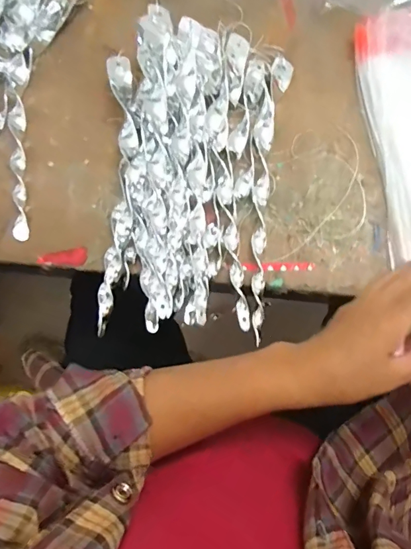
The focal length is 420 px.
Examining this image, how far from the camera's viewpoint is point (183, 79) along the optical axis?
0.422 metres

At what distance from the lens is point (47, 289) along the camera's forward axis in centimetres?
124.2

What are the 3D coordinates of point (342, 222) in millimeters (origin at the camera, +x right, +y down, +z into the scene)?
(138, -53, 403)

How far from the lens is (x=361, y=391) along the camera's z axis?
0.301m

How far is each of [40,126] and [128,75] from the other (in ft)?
0.369

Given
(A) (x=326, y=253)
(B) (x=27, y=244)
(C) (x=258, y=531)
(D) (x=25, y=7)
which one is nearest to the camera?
(C) (x=258, y=531)

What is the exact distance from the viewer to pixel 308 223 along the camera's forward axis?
40.8 cm

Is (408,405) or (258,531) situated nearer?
(258,531)

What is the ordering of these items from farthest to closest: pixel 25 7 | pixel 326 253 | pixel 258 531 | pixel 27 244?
pixel 25 7 > pixel 27 244 > pixel 326 253 > pixel 258 531

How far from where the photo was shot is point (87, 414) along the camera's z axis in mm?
304

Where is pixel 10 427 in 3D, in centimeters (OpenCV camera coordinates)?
(-12.2, 9.6, 29.7)

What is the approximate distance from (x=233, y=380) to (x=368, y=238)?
0.194 meters

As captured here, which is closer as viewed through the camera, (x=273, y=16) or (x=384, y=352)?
(x=384, y=352)

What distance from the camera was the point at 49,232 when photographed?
0.442m

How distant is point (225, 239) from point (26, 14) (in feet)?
1.208

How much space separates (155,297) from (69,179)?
0.171m

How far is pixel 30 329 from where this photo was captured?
4.047 feet

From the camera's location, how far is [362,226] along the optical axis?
15.67 inches

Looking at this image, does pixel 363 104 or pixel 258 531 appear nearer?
pixel 258 531

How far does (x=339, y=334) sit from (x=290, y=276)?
99 mm

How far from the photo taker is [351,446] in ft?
1.432

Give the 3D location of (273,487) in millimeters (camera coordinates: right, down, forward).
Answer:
(54, 161, 332)

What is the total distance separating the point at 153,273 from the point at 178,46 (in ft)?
0.776
